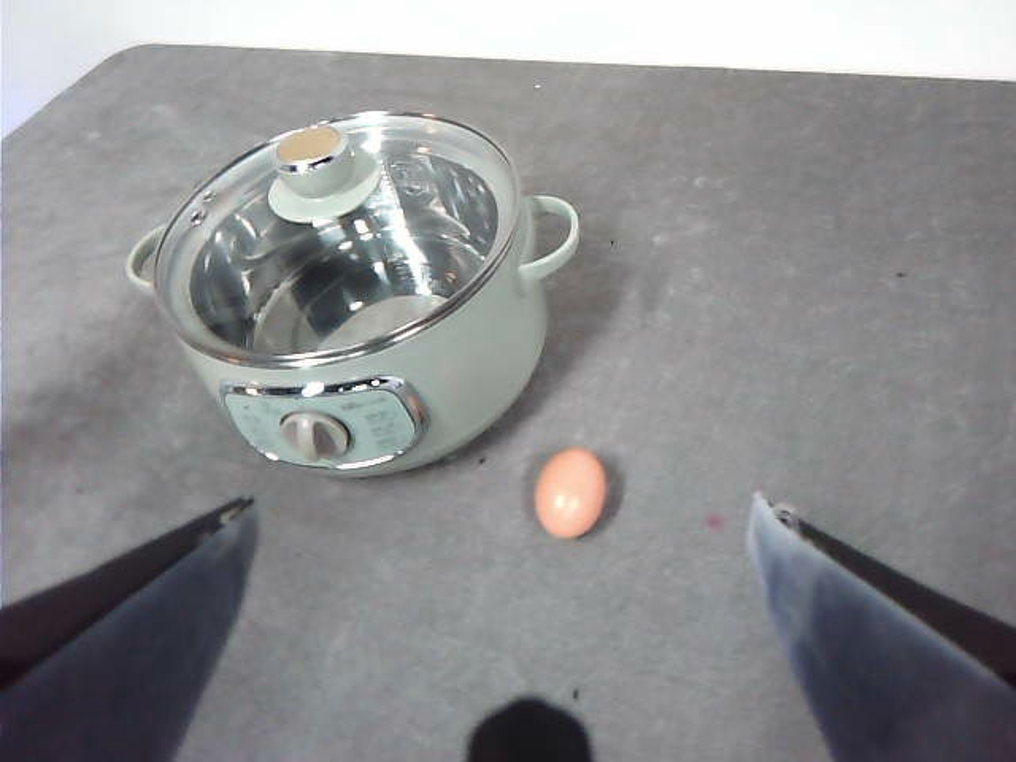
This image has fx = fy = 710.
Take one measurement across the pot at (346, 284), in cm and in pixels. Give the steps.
Physical span ~ 22.6 cm
Edges: (216, 398), (518, 181)
Span in the image = sqrt((518 - 216)**2 + (398 - 181)**2) = 372 px
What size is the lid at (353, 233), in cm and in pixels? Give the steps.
Physical span ~ 23.2 cm
Edges: (158, 299), (515, 180)
Span in the image = sqrt((515 - 158)**2 + (299 - 180)**2) = 376 px
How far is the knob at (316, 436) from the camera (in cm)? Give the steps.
Physical span ~ 3.8 cm
Edges: (283, 436), (348, 436)
Span in the image = 348 - 283 = 65 px
Distance from the camera = focal length * physical span / span in the image = 710 * 3.8 / 65 = 41.5 cm
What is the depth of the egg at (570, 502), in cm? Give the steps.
Physical span ~ 5.4 cm
Edges: (570, 448), (570, 537)
Span in the image = 537 - 448 = 89 px
Distance from the camera = focal length * physical span / span in the image = 710 * 5.4 / 89 = 43.1 cm
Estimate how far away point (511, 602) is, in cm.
42.7
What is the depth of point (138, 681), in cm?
9.3
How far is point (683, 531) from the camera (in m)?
0.439
